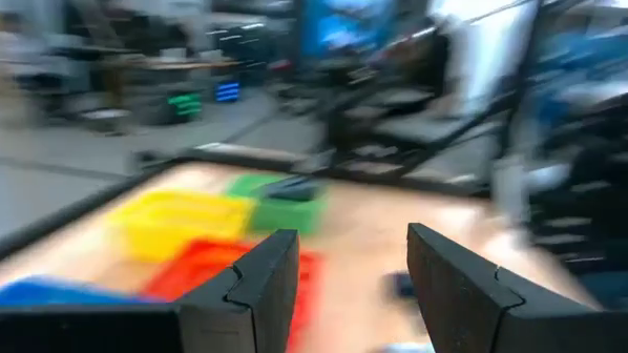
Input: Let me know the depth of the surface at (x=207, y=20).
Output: 12.3 ft
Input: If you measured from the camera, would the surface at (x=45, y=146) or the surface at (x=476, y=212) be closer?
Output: the surface at (x=476, y=212)
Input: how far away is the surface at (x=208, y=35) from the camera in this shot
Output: 12.4 ft
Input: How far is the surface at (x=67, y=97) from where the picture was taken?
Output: 11.1 ft
